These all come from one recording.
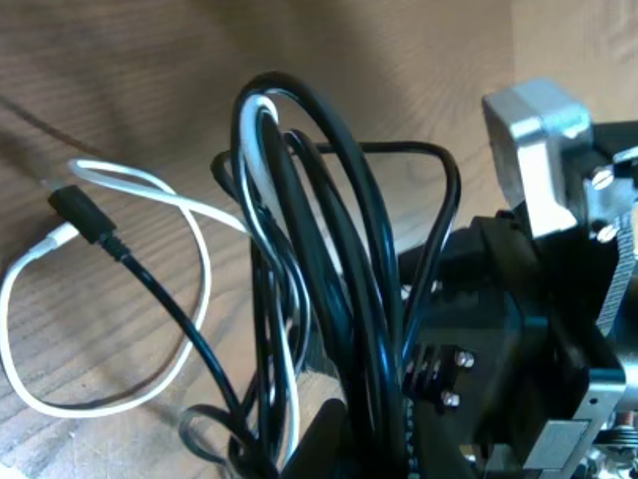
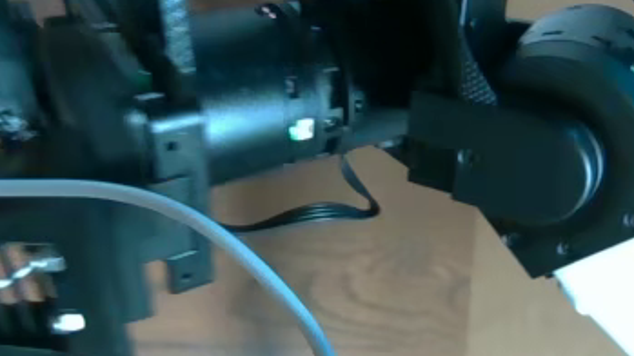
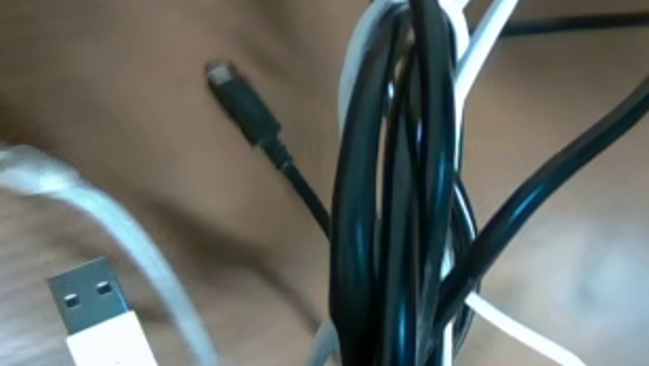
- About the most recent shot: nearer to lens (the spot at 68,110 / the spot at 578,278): the spot at 68,110
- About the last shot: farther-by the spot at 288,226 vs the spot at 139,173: 0.032 meters
